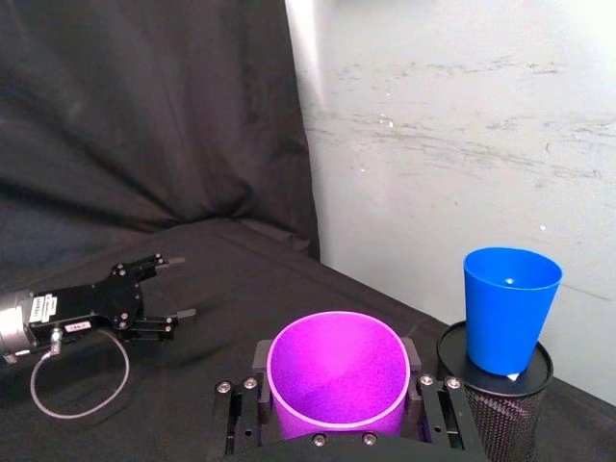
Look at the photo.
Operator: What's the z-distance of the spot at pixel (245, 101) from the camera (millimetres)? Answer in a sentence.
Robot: In camera coordinates, the spot at pixel (245, 101) has a depth of 765 millimeters.
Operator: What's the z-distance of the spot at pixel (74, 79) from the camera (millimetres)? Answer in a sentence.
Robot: In camera coordinates, the spot at pixel (74, 79) has a depth of 651 millimeters.
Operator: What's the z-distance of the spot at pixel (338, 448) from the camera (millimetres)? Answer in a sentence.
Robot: In camera coordinates, the spot at pixel (338, 448) has a depth of 115 millimeters.
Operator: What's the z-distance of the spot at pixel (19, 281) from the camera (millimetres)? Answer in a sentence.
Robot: In camera coordinates, the spot at pixel (19, 281) has a depth of 684 millimeters.
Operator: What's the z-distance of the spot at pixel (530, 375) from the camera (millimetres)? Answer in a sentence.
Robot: In camera coordinates, the spot at pixel (530, 375) has a depth of 280 millimeters.
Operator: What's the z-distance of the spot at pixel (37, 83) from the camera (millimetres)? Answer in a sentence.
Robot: In camera coordinates, the spot at pixel (37, 83) has a depth of 624 millimeters.
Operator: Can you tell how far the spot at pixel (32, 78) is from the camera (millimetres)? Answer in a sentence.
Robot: The distance between the lens and the spot at pixel (32, 78) is 619 millimeters.
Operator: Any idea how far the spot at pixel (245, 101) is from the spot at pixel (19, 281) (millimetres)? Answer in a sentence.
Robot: The spot at pixel (245, 101) and the spot at pixel (19, 281) sit about 540 millimeters from each other.
